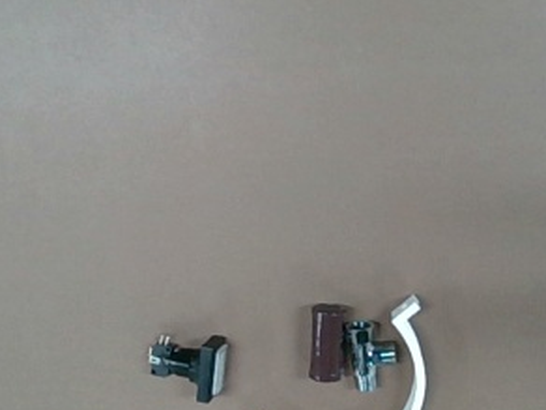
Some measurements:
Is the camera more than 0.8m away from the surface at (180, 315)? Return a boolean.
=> false
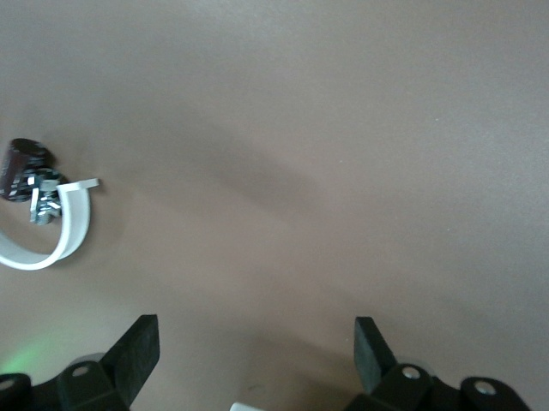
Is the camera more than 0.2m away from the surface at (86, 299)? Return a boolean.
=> true
